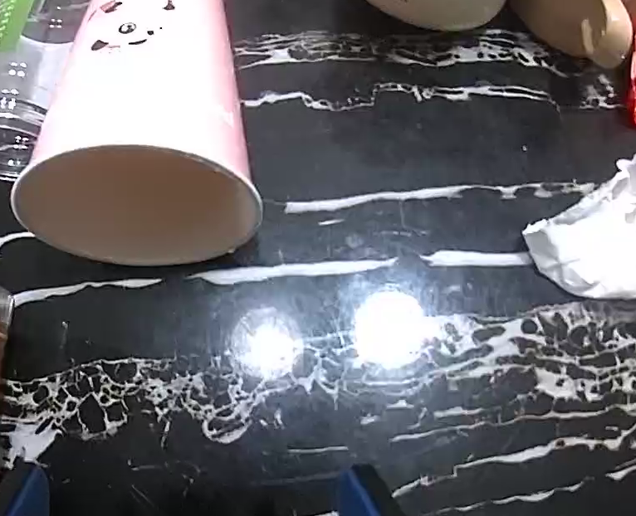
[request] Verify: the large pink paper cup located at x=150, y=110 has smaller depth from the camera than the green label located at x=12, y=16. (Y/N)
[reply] Y
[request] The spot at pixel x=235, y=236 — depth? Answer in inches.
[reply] 7.7in
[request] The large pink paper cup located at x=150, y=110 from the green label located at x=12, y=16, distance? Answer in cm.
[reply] 11.7cm
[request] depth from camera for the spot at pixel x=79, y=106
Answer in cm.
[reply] 14.5cm
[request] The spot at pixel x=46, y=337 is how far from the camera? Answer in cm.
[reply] 20.0cm
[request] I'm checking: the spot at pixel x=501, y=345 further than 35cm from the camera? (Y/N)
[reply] N
